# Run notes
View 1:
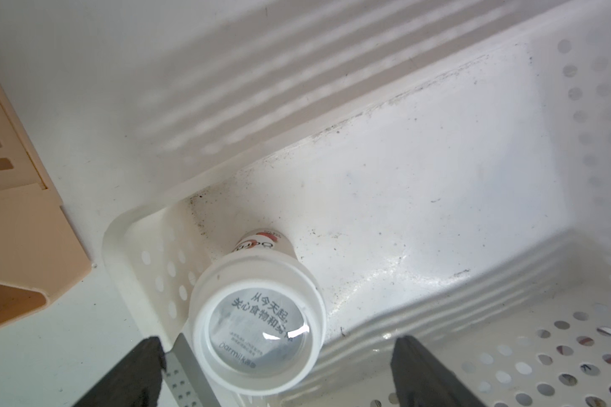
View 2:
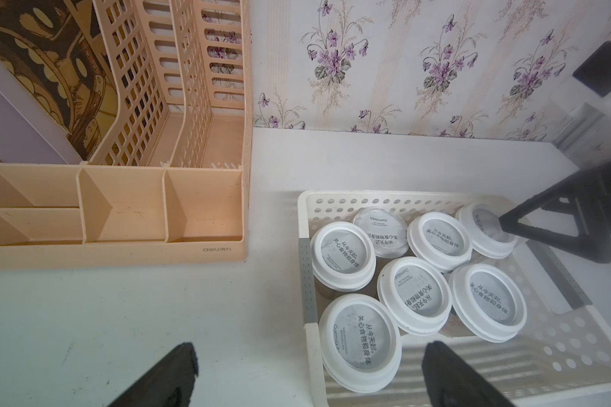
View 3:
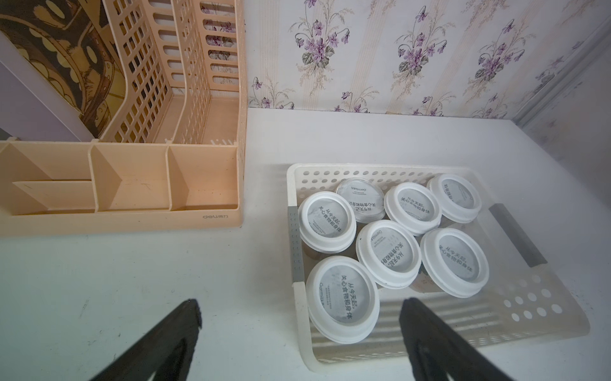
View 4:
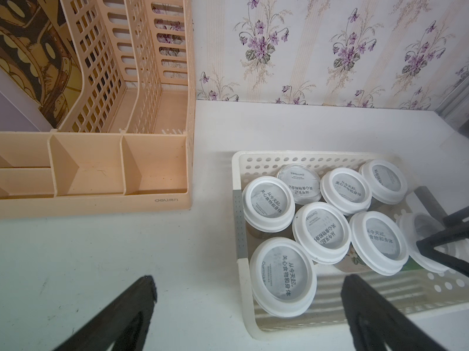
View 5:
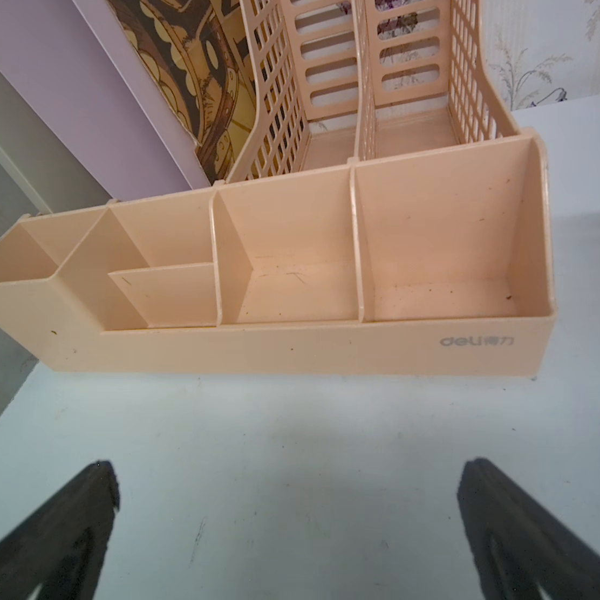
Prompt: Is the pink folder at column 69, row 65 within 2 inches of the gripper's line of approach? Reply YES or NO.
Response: NO

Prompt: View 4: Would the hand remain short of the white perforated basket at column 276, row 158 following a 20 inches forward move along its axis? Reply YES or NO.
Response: NO

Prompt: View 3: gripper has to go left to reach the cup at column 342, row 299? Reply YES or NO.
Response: NO

